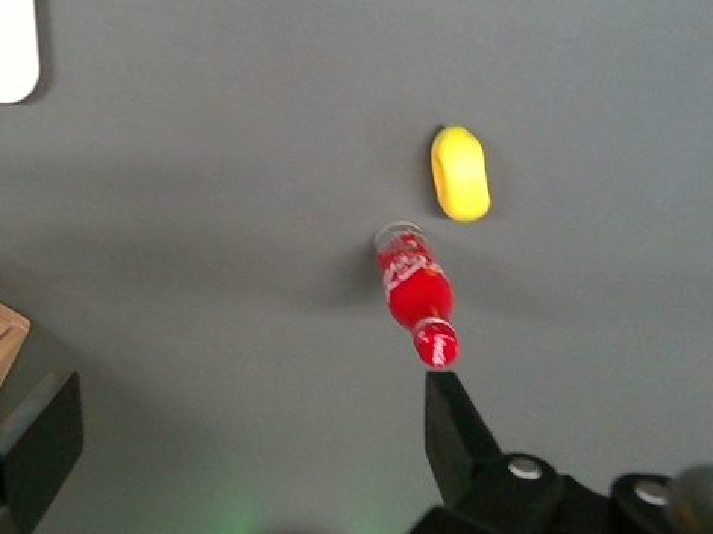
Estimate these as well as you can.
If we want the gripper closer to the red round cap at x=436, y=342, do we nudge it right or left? right
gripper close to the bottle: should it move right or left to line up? right
